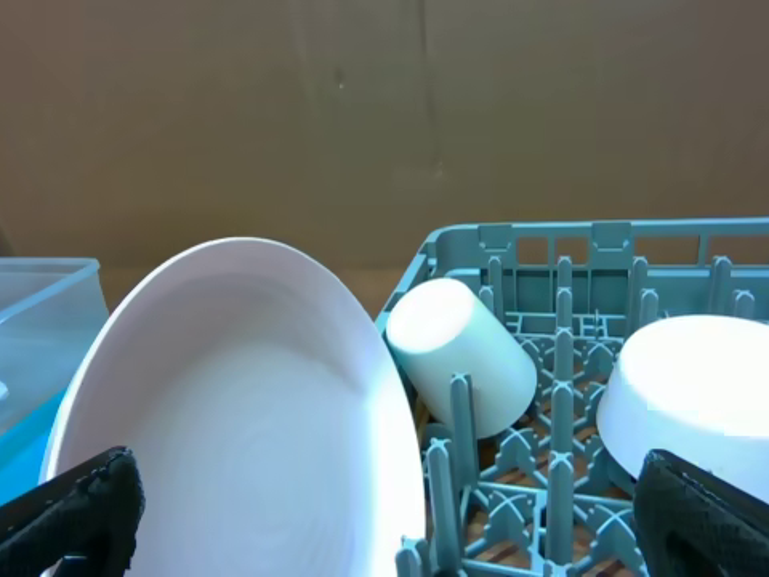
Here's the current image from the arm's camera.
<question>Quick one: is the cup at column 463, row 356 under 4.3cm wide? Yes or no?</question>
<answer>no</answer>
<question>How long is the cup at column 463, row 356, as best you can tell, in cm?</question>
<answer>roughly 10cm</answer>
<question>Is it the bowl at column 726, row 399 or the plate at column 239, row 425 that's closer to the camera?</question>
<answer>the plate</answer>
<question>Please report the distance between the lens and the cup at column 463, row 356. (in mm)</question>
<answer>roughly 291mm</answer>
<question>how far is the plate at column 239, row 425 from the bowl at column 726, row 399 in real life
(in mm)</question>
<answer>roughly 216mm</answer>
